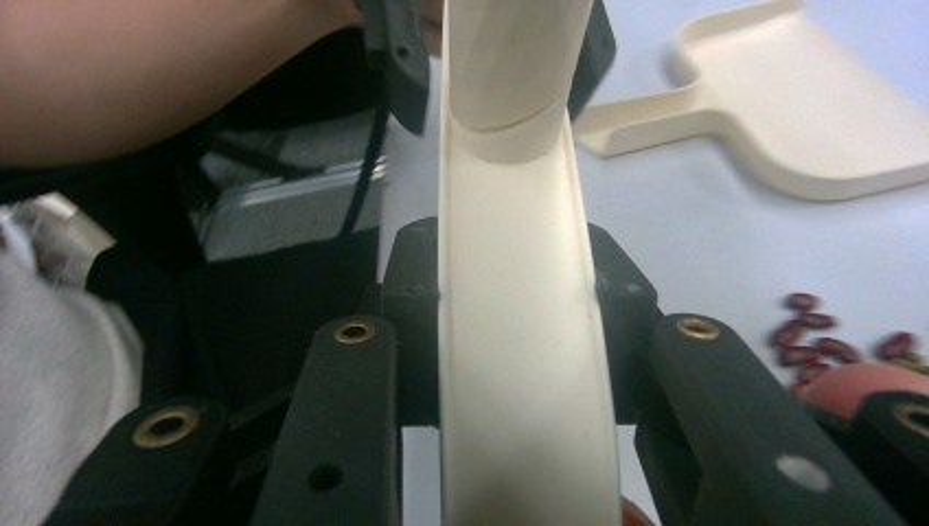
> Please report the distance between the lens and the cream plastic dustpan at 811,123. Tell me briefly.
The estimated depth of the cream plastic dustpan at 811,123 from the camera is 0.274 m.
